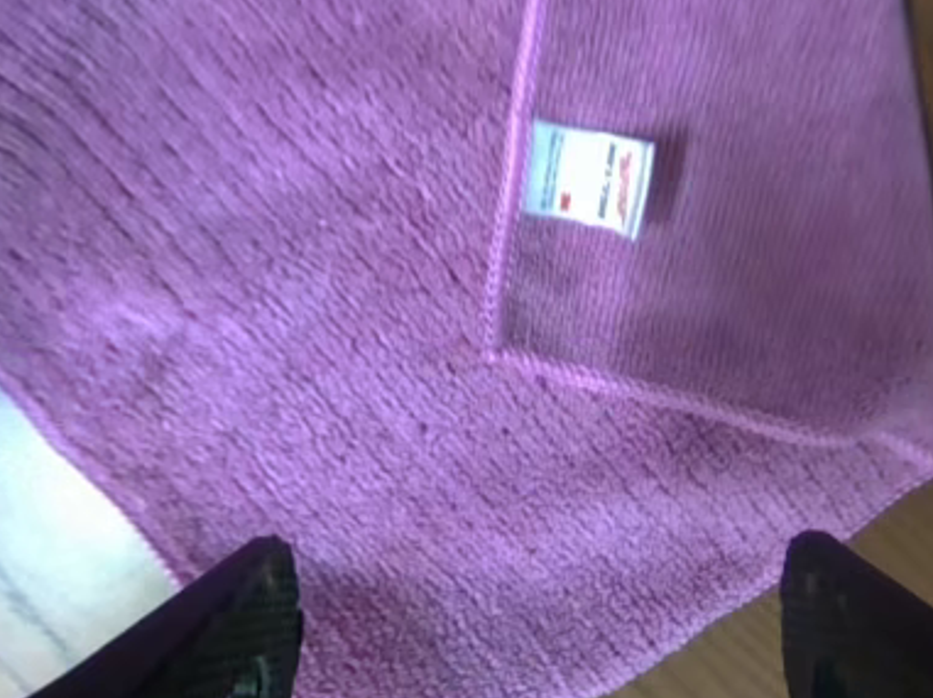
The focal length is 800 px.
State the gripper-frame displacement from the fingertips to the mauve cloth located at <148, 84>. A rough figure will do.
9cm to the left; 4cm up; 12cm forward

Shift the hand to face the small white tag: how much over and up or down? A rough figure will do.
1cm to the right; 2cm up

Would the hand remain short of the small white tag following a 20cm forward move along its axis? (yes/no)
no

